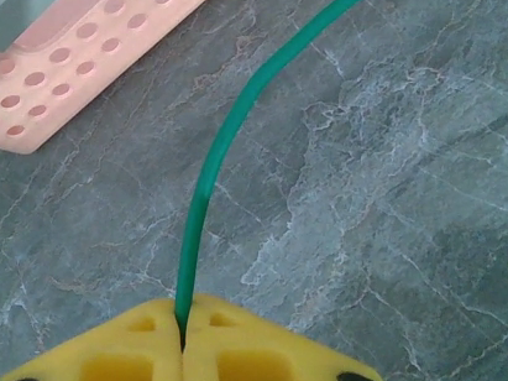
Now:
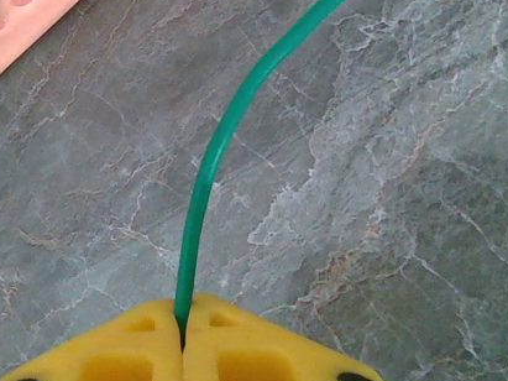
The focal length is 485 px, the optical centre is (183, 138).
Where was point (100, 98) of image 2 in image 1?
[121, 167]
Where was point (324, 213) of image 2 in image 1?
[300, 257]
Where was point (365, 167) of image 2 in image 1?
[330, 220]
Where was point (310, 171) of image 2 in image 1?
[288, 224]
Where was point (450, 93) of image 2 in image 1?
[390, 162]
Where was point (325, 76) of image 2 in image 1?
[298, 149]
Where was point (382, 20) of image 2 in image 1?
[339, 106]
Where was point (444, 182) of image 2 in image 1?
[389, 231]
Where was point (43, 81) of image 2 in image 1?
[74, 153]
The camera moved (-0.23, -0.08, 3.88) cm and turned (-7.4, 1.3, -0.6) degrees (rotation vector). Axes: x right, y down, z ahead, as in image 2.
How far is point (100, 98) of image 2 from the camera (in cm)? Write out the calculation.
In image 1: (121, 167)
Lens distortion: small
With the camera's turn undone = (121, 167) rotated by (7.4, -1.3, 0.6) degrees = (110, 104)
Disparity in x = 110 - 100 = 10 px
Pixels from centre = 110 - 183 = -73 px
Depth = (focal length * move right - pixels from centre * move ahead) / disparity = (485 * (-0.23) - (-73) * 3.88) / 10 = (-111.55 - (-283.24)) / 10 = 171.69 / 10 = 17.2 cm
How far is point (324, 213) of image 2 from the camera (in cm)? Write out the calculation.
In image 1: (300, 257)
Lens distortion: small
With the camera's turn undone = (300, 257) rotated by (7.4, -1.3, 0.6) degrees = (285, 193)
Disparity in x = 285 - 324 = -39 px
Pixels from centre = 285 - 183 = 102 px
Depth = (focal length * move right - pixels from centre * move ahead) / disparity = (485 * (-0.23) - 102 * 3.88) / (-39) = (-111.55 - 395.76) / (-39) = -507.31 / (-39) = 13.0 cm
